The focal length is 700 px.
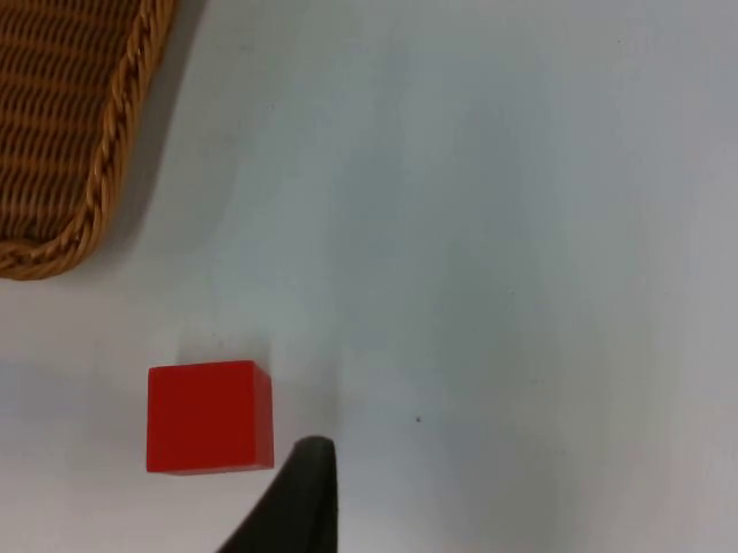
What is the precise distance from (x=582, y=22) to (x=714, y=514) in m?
0.288

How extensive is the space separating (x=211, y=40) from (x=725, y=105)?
0.308 meters

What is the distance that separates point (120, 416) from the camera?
0.370 m

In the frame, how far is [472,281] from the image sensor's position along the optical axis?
38.5 cm

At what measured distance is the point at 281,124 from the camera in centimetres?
42.2

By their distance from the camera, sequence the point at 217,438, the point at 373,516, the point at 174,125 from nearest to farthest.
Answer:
the point at 217,438 < the point at 373,516 < the point at 174,125

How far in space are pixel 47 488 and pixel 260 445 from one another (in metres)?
0.123

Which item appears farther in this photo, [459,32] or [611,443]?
[459,32]

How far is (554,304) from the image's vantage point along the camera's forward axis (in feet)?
1.241

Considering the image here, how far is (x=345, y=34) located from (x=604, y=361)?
0.249m

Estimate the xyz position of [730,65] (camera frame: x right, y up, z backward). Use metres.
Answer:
(0.212, 0.124, -0.422)

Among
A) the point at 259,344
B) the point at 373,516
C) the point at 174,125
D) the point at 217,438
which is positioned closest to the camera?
the point at 217,438

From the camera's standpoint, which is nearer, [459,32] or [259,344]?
[259,344]

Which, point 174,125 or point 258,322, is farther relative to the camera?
point 174,125

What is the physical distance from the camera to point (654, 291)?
0.378 meters

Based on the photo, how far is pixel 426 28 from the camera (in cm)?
43.9

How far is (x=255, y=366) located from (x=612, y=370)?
0.600 ft

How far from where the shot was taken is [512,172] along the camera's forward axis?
405 millimetres

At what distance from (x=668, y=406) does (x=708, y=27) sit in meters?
0.234

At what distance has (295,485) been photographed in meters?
0.095

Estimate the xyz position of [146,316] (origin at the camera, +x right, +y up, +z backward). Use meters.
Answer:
(-0.122, -0.022, -0.387)

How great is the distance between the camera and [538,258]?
1.272 ft

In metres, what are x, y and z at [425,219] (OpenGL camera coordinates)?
(0.032, 0.032, -0.398)
